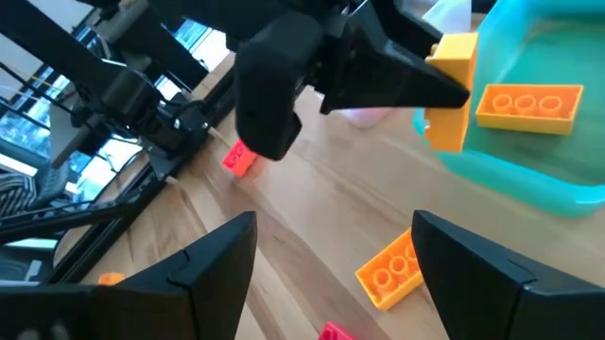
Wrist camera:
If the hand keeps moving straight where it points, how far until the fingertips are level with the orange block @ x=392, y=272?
About 9.7 centimeters along the axis.
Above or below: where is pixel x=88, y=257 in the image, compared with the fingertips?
Pixel x=88, y=257 appears below the fingertips in the image.
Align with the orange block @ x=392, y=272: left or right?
My answer: right.
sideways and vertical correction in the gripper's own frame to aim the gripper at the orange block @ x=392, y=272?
You'd move 5.4 centimeters right and 9.9 centimeters down.
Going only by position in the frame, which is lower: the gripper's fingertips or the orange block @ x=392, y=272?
In the frame, the orange block @ x=392, y=272 appears lower than the gripper's fingertips.
